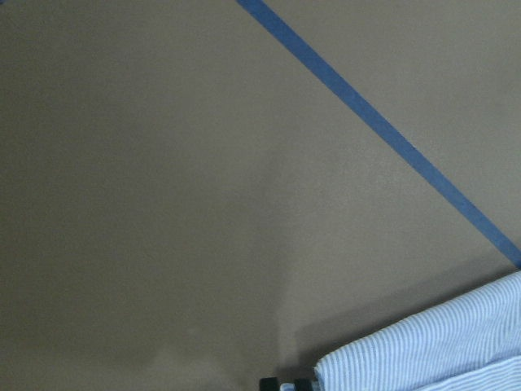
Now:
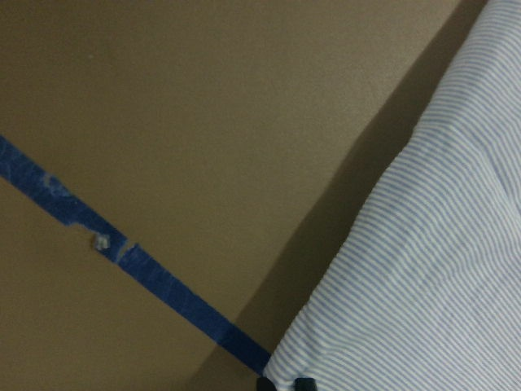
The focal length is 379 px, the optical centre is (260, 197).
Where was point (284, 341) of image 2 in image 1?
out of view
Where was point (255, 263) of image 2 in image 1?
out of view
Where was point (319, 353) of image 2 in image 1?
out of view
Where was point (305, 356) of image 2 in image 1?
out of view
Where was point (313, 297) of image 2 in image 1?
out of view
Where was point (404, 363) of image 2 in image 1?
out of view
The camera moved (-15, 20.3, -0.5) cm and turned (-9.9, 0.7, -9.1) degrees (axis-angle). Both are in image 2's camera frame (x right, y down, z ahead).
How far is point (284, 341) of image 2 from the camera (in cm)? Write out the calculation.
Match in image 1: out of view, so can't triangulate
Estimated depth ≈ 15.3 cm
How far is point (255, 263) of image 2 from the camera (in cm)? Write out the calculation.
Match in image 1: out of view, so can't triangulate
Estimated depth ≈ 15.9 cm
